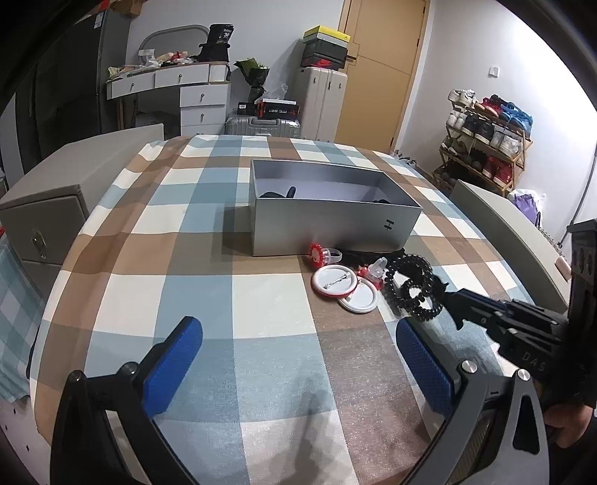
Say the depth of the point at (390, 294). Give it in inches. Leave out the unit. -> 8.3
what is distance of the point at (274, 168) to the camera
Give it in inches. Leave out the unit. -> 10.4
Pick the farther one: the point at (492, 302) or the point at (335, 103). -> point at (335, 103)
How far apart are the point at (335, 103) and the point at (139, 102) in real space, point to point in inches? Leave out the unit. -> 65.9
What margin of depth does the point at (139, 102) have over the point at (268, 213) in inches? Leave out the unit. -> 43.2
